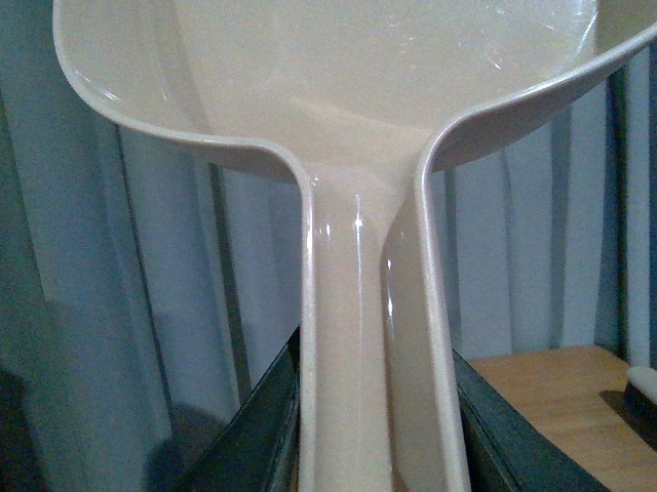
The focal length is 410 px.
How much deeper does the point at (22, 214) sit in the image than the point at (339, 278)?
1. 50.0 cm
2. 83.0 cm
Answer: 1
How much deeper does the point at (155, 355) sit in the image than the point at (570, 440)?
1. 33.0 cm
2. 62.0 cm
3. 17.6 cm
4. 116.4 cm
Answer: 3
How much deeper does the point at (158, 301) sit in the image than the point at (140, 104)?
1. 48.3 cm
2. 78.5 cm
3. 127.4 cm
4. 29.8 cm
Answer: 1
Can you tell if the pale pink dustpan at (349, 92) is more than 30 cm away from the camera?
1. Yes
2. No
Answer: 2
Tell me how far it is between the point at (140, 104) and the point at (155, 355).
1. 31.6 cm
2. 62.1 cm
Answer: 2
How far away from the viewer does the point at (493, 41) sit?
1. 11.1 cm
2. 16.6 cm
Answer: 2
